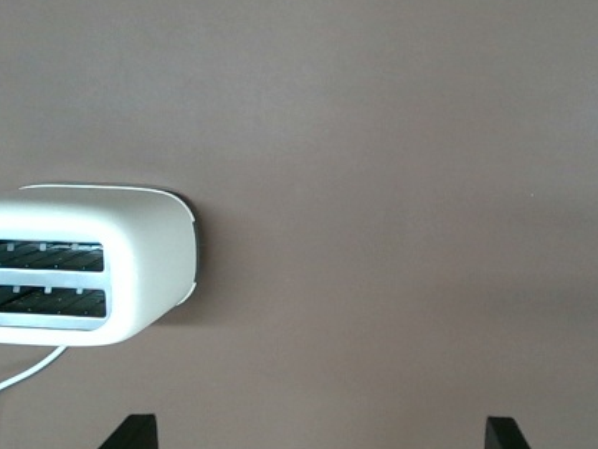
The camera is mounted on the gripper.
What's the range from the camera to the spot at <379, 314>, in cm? ~63.1 cm.
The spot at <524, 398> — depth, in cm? ~61.9 cm.
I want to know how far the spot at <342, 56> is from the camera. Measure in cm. ~59.6 cm.
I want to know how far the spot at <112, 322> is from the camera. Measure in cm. ~50.6 cm.
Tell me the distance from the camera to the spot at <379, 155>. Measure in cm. ~60.5 cm.
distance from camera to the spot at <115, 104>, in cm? ~64.1 cm.
